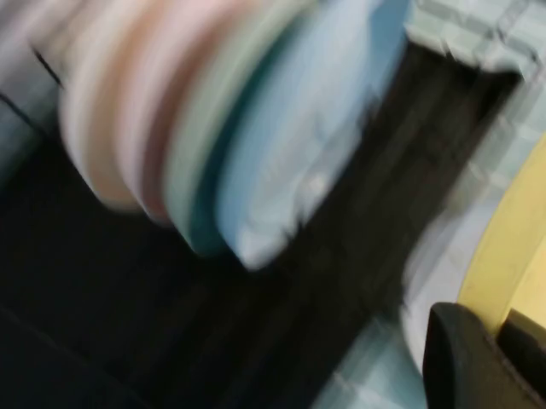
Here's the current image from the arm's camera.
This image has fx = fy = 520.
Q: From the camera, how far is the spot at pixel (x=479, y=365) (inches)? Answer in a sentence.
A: The distance from the camera to the spot at pixel (x=479, y=365) is 3.4 in.
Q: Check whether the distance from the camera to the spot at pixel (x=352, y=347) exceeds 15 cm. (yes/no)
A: Yes
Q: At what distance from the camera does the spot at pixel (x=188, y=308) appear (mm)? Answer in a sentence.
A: Seen from the camera, the spot at pixel (x=188, y=308) lies at a depth of 374 mm.
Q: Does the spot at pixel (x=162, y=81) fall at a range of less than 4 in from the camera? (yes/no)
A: No
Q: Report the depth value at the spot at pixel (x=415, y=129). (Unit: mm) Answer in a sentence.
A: In camera coordinates, the spot at pixel (x=415, y=129) has a depth of 409 mm.
